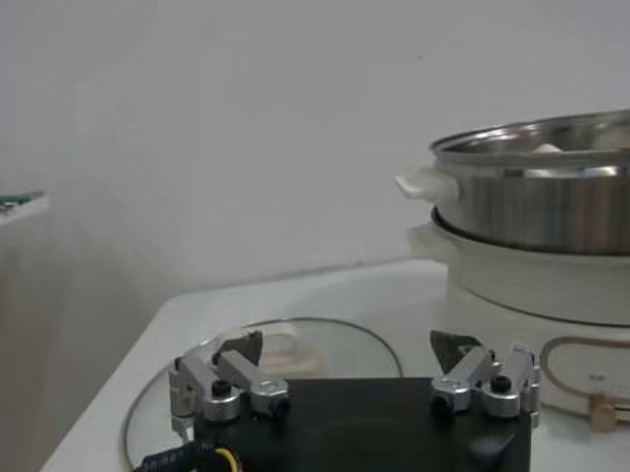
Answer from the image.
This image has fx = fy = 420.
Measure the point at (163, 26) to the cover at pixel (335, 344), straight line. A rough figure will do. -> roughly 21in
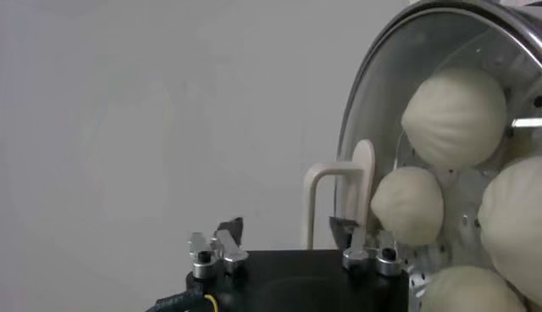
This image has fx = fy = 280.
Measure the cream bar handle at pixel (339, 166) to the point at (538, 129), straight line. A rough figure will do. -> roughly 5in
